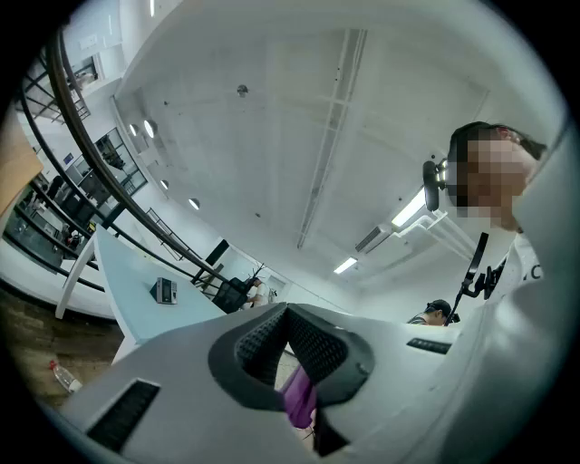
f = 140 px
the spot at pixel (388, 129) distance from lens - 1.42 m
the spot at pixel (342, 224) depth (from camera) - 3.24 m
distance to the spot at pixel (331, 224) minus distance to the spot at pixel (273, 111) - 1.40 m
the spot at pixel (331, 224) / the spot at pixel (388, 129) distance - 2.41 m
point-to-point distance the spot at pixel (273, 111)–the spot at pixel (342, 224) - 2.84 m
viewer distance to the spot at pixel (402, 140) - 1.42 m
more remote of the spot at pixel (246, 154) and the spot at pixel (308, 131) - the spot at pixel (246, 154)
